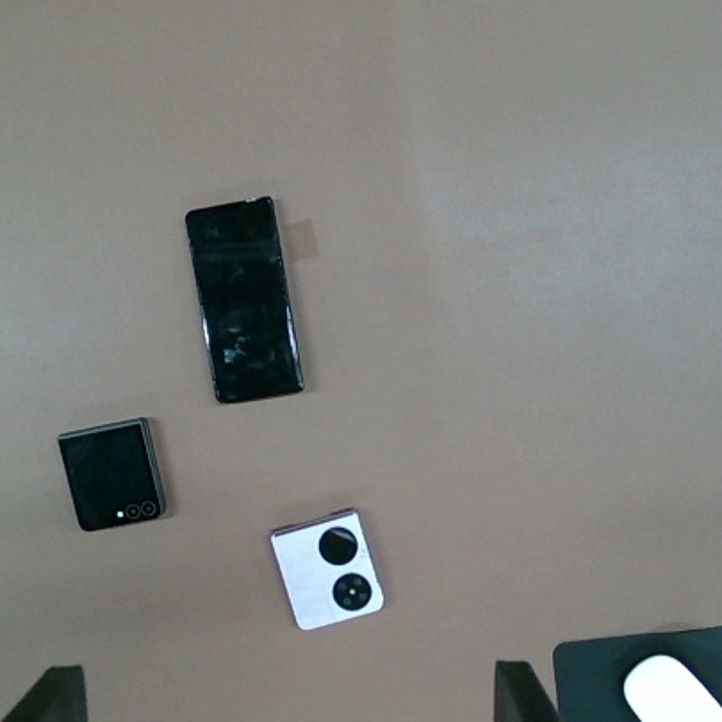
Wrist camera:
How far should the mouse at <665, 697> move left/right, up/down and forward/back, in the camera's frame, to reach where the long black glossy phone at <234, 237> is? left by 35.3cm, then up by 37.5cm, then back by 1.2cm
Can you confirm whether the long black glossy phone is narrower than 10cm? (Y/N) Y
